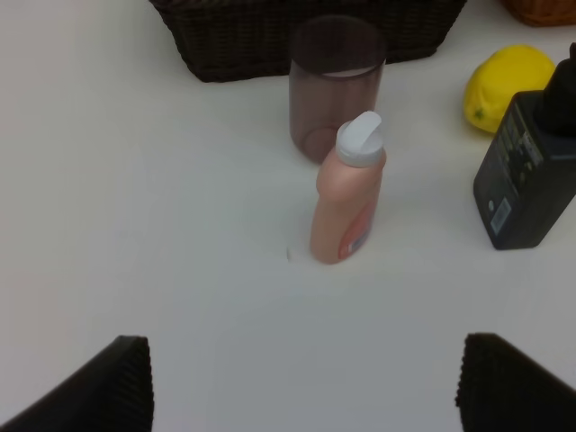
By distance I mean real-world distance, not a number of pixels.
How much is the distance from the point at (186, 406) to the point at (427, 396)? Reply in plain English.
They're about 13.4 centimetres apart.
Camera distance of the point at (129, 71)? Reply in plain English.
45.3 centimetres, roughly.
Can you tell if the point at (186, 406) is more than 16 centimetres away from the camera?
yep
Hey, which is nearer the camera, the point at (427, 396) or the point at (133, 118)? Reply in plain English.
Going with the point at (427, 396).
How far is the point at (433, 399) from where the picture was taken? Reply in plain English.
It's 30.9 centimetres away.
